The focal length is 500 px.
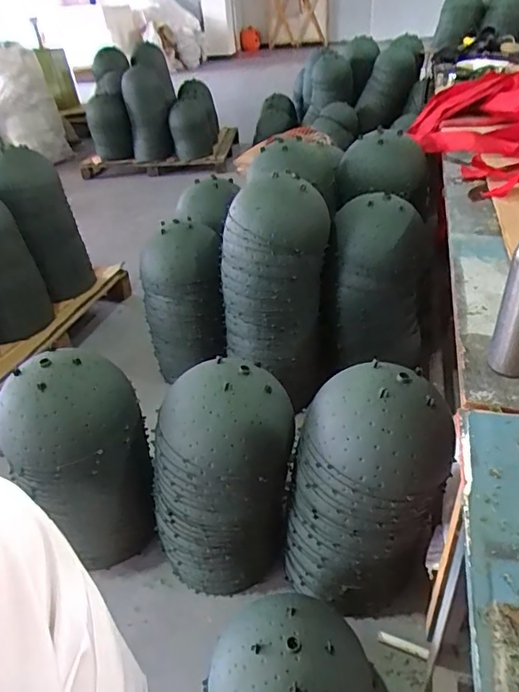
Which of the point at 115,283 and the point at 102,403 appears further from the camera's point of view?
the point at 115,283

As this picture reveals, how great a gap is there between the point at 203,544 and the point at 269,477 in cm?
24.4

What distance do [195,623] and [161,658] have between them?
0.105 m

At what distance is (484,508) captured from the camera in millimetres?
538

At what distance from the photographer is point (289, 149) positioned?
1673mm

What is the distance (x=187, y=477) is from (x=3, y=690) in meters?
0.848

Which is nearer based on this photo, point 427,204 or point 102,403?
point 102,403

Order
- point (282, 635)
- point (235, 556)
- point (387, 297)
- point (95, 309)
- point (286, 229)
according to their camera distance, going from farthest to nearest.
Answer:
point (95, 309) → point (387, 297) → point (286, 229) → point (235, 556) → point (282, 635)

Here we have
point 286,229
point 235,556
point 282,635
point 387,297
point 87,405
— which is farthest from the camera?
point 387,297

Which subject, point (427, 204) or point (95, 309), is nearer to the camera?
point (427, 204)

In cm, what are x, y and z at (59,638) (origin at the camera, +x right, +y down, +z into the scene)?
(-9.9, 14.5, 24.9)

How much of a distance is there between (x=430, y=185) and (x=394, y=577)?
1.227 meters

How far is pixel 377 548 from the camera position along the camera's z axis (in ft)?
3.410

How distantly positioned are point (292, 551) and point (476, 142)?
4.406 ft

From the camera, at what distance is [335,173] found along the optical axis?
1775mm

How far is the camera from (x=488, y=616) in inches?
17.55

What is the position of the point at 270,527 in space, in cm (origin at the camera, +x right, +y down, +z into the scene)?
(2.7, 44.4, 123.4)

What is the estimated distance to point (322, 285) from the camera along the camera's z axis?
1.607 metres

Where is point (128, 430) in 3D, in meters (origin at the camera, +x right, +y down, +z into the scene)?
(-0.303, 0.194, 1.162)

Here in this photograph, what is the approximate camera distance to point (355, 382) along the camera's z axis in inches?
39.68

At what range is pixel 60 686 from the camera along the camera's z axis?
0.254 m

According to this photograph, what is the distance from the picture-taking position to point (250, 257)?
1.476 m

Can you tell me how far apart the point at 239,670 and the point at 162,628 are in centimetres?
38.2
